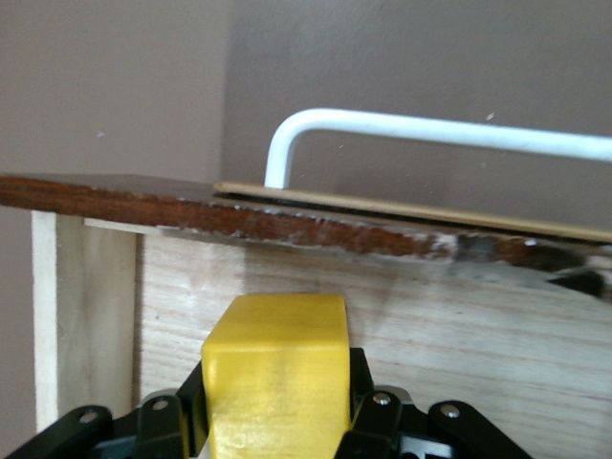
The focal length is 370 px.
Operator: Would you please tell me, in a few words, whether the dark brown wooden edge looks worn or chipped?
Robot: Yes, it looks worn and chipped.
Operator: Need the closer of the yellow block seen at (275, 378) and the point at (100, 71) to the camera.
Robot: The yellow block seen at (275, 378)
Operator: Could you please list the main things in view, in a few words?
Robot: Yellow block, black gripper, wooden drawer-like piece, white bent bar
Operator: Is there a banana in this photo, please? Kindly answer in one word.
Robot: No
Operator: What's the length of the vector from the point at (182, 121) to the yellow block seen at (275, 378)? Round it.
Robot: 0.22 meters
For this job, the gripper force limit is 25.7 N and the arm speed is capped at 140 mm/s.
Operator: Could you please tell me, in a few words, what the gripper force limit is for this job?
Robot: 25.7 N
